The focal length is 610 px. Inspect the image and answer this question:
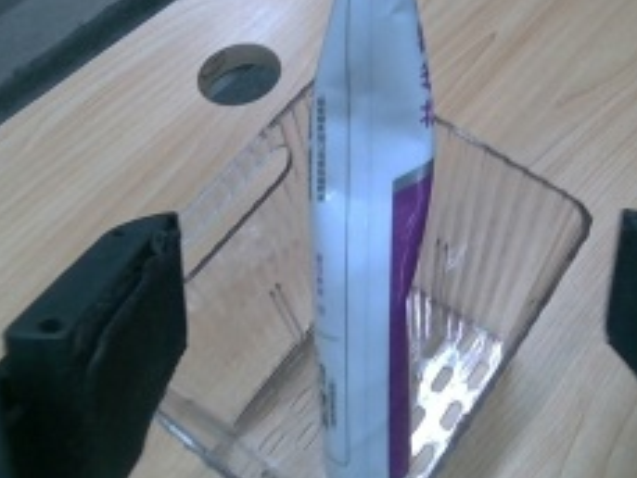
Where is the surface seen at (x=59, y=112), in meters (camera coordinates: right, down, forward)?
(-0.151, -0.074, 0.352)

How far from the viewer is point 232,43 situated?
363 millimetres

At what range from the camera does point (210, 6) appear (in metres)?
0.382

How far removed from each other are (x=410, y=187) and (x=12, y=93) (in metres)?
1.310

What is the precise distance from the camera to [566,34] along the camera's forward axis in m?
0.332

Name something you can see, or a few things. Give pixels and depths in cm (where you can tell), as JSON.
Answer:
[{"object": "clear tray", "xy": [538, 229]}, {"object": "tube", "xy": [371, 229], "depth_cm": 16.9}]

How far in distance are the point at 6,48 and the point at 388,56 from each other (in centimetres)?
139.8

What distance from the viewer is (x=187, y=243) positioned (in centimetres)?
17.3

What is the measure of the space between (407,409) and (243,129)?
19.1cm

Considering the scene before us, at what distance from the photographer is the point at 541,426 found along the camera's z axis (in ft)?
0.765

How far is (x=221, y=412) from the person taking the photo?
238 millimetres

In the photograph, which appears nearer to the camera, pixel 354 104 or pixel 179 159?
pixel 354 104

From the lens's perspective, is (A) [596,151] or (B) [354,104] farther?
(A) [596,151]

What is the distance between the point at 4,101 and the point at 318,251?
50.89 inches

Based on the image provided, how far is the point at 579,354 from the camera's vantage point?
0.801 feet

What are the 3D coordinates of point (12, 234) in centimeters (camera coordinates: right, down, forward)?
(-15.7, -0.2, 31.2)

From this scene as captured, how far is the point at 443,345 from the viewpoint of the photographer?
0.821ft

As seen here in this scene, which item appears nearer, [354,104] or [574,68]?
[354,104]
